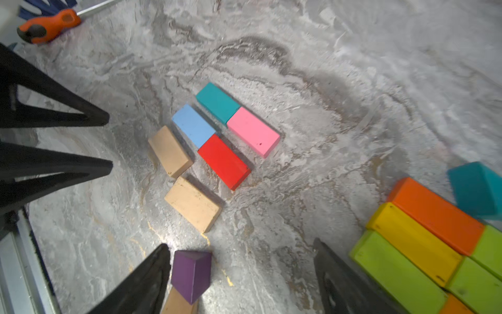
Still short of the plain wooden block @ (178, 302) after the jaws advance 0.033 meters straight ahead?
No.
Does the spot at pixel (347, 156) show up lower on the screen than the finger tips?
No.
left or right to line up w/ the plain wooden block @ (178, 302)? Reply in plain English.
In this image, the plain wooden block @ (178, 302) sits on the gripper's left.
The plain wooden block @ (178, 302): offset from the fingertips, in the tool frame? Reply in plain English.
Using the gripper's own axes, the move from the fingertips to the plain wooden block @ (178, 302) is 0.054 meters left, 0.080 meters down and 0.015 meters forward.
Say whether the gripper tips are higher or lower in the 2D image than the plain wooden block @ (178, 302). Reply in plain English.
In the 2D image, the gripper tips appear higher than the plain wooden block @ (178, 302).
